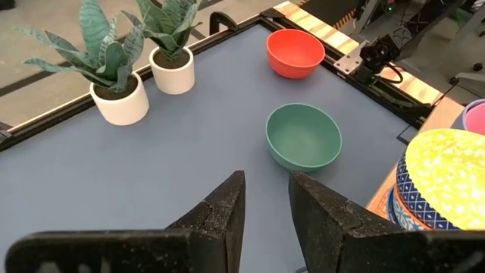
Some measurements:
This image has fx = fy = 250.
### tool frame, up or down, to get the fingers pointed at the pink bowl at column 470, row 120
Down.

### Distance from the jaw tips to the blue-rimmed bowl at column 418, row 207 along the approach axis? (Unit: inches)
Roughly 3.2 inches.

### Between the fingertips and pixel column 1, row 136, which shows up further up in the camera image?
Pixel column 1, row 136.

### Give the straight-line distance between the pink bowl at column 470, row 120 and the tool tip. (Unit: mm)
Roughly 389 millimetres.

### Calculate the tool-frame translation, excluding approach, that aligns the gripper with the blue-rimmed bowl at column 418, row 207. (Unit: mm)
140 millimetres right / 72 millimetres down.

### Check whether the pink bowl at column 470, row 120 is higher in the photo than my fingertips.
Yes.

